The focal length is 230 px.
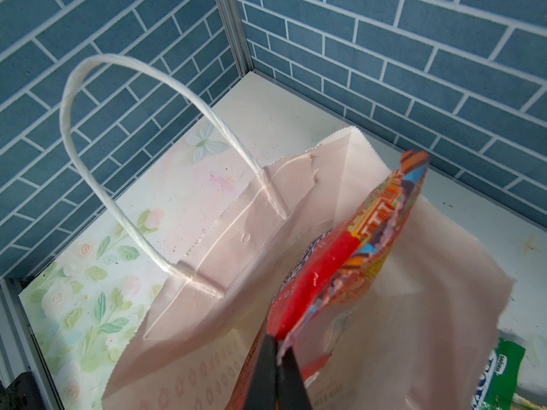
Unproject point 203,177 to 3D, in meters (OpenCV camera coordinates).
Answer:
(-0.154, -0.054, 0.508)

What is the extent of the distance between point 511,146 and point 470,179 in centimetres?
9.4

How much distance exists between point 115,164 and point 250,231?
53.0 centimetres

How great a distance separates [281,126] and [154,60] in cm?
29.3

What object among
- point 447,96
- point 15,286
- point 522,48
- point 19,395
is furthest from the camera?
point 15,286

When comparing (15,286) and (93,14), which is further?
(15,286)

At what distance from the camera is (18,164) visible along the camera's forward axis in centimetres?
41.1

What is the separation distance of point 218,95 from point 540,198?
0.693 metres

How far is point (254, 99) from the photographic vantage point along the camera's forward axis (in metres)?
0.577

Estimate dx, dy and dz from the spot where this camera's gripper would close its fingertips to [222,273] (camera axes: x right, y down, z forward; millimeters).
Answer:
(-34, -9, 68)

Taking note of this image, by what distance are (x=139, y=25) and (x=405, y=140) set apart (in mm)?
546

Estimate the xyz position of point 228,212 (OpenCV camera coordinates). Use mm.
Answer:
(-29, 5, 151)

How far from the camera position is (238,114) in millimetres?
565

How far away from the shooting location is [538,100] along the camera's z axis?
27.9 cm

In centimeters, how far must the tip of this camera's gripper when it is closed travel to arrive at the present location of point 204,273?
7.5

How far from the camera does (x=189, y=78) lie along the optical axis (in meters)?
0.569

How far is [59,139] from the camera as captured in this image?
43.8 centimetres

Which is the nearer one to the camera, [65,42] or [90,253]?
[65,42]

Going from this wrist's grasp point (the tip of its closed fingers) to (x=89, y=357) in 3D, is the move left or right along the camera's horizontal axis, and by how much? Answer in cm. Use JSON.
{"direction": "left", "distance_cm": 32.5}

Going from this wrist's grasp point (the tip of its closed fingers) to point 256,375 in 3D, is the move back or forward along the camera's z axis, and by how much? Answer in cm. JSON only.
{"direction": "back", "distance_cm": 2.5}

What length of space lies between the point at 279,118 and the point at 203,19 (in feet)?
0.850

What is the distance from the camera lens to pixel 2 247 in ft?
1.494

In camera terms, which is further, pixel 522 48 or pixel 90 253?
pixel 90 253

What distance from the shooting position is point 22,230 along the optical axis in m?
0.466

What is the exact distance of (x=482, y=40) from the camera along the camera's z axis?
279mm

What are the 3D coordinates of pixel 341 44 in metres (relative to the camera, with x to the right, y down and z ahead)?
(0.118, -0.263, 0.417)

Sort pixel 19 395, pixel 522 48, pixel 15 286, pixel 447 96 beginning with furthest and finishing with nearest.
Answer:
pixel 15 286, pixel 19 395, pixel 447 96, pixel 522 48
